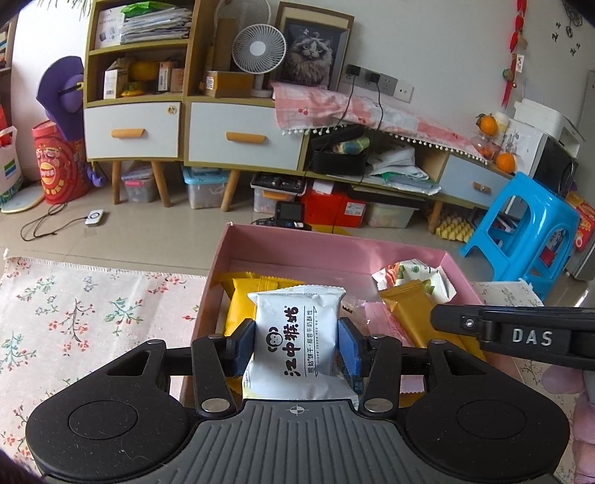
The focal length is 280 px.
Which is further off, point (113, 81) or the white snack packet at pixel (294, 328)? Point (113, 81)
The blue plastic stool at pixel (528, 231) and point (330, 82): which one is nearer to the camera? The blue plastic stool at pixel (528, 231)
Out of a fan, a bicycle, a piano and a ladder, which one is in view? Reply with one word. Fan
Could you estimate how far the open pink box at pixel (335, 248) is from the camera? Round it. 28 centimeters
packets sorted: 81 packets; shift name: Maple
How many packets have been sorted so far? 81 packets
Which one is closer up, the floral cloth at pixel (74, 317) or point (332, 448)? Point (332, 448)
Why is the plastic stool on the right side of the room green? The plastic stool is not green, it is blue.
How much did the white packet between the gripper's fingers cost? Can't tell from the photo.
